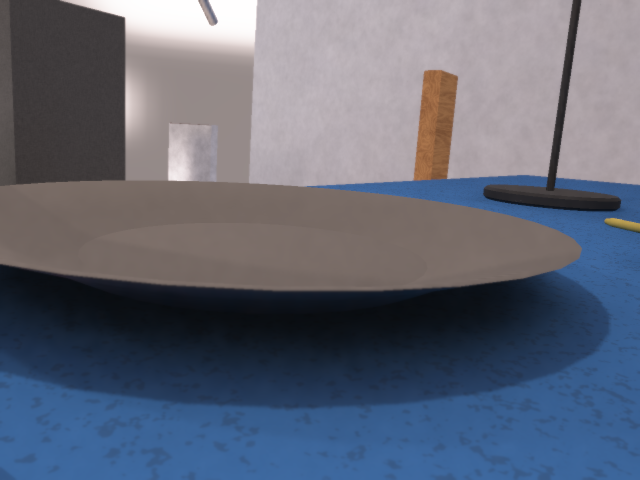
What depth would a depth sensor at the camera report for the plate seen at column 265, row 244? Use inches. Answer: 9.9 inches
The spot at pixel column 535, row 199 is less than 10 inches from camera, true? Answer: No
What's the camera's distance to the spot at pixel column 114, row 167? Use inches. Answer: 105.5 inches
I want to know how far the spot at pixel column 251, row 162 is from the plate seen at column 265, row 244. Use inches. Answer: 202.2 inches
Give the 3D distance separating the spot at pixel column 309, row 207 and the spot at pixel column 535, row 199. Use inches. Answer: 12.7 inches
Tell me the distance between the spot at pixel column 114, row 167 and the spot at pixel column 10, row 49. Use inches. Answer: 26.7 inches
